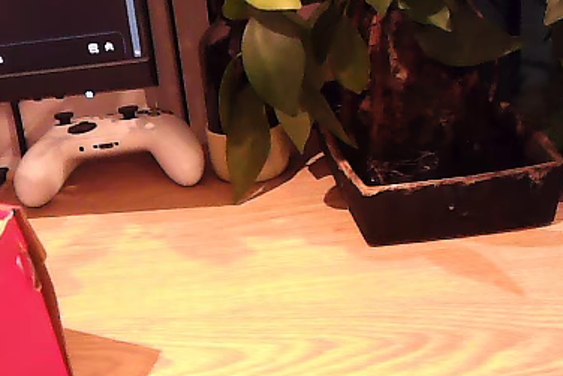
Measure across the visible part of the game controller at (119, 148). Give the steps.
Real size ≈ 15.0 cm
Edge pixels: (19, 163), (196, 138)
Size in pixels = sqrt((196 - 19)^2 + (163 - 138)^2) = 179 px
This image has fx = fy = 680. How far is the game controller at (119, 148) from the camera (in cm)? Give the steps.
Distance = focal length * real size / size in pixels = 680 * 15.0 / 179 = 57.0 cm
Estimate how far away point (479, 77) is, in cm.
45.2
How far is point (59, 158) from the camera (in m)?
0.57
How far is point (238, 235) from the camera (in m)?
0.48
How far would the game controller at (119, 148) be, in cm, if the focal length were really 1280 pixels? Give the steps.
Distance = focal length * real size / size in pixels = 1280 * 15.0 / 179 = 107.3 cm
